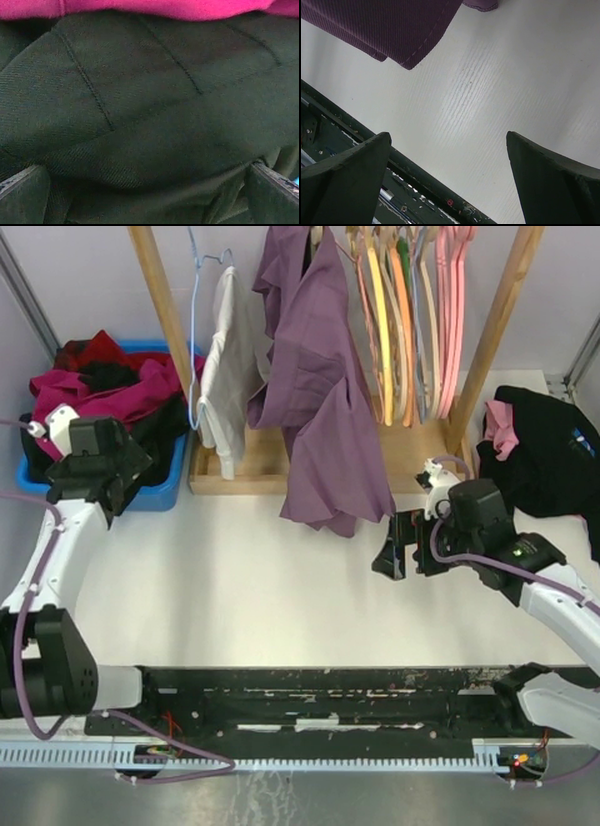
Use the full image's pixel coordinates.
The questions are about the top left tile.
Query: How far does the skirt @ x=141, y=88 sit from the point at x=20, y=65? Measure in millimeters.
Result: 52
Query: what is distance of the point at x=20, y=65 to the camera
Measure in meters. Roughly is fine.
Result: 0.15
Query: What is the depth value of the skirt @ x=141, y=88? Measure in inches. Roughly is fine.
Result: 6
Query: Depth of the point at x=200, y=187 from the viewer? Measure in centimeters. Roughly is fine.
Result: 16
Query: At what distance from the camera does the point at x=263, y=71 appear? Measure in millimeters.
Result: 171
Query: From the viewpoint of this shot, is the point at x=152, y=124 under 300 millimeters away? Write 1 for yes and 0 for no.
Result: 1
